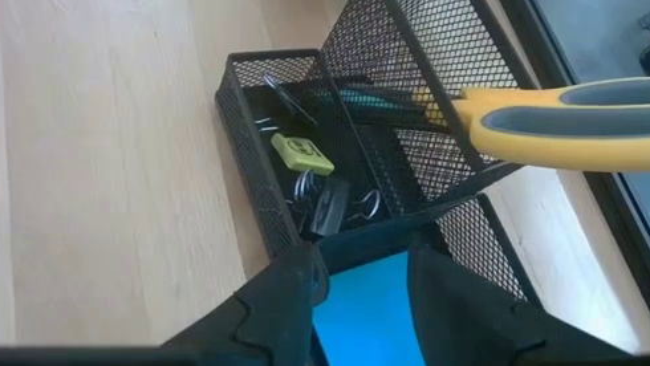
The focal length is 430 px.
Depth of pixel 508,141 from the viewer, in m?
0.137
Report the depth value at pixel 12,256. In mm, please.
171
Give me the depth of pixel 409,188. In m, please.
0.226
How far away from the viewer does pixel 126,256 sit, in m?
0.189
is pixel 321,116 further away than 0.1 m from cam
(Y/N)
Y
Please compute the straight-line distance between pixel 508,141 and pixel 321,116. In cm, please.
11.6
